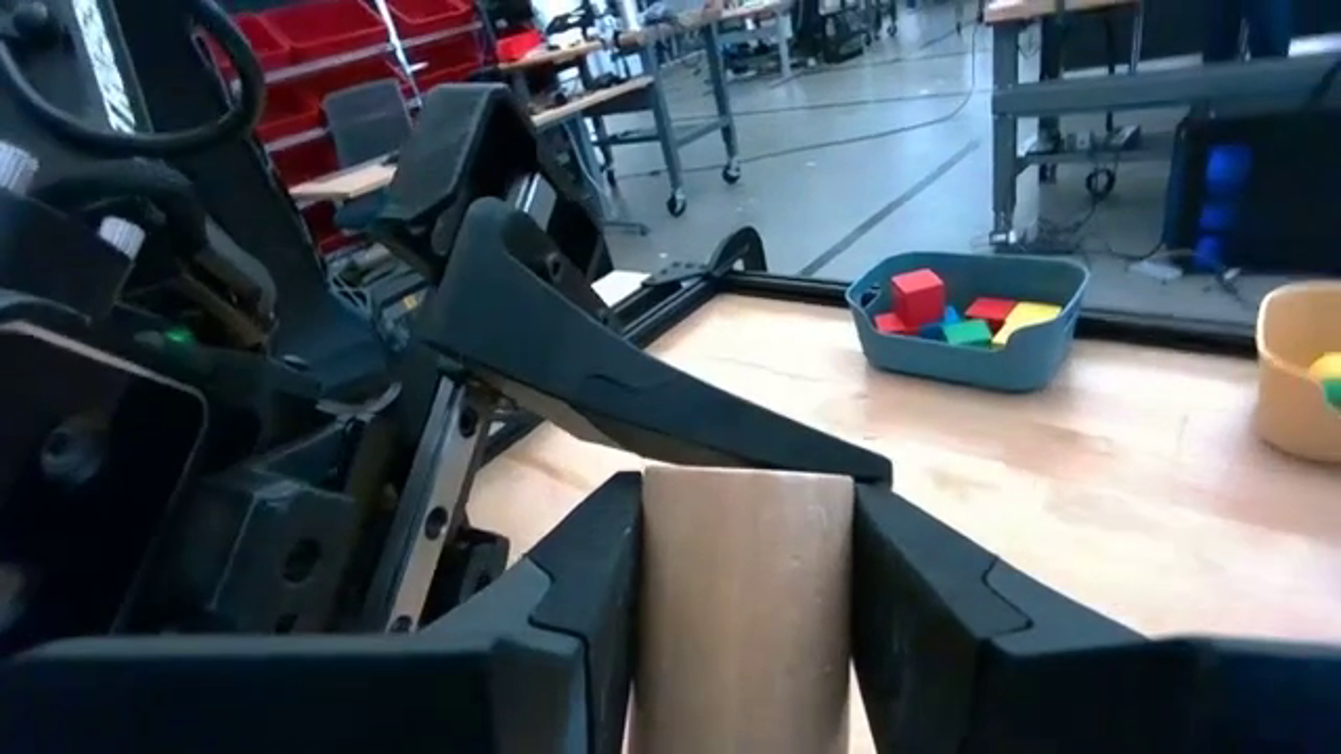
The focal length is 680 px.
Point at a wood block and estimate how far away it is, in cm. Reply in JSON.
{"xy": [746, 530], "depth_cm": 8.3}
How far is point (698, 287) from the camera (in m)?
0.706
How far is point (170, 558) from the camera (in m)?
0.109
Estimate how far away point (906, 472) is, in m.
0.426
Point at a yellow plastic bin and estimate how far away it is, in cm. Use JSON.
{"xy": [1295, 422], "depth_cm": 34.9}
